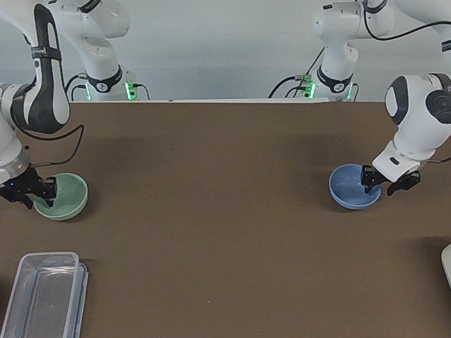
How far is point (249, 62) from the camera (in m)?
1.886
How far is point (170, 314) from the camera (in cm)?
84.9
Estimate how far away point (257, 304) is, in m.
0.866
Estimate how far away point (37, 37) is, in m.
0.744
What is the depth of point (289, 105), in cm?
124.7
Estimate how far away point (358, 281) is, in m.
0.901
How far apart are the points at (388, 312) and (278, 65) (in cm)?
137.3
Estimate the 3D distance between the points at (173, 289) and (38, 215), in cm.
41.1
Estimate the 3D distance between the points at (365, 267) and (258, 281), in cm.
26.9
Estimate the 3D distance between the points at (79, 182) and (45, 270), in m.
0.240
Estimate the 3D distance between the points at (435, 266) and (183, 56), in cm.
141.6
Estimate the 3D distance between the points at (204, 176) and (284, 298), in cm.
39.9
